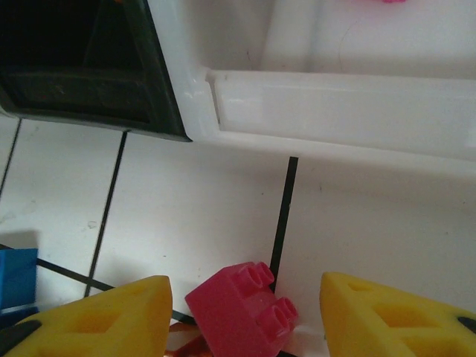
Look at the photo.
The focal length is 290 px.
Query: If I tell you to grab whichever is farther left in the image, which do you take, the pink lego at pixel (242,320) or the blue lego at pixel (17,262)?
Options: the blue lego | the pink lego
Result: the blue lego
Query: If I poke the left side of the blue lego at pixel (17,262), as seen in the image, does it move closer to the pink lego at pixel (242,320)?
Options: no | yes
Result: yes
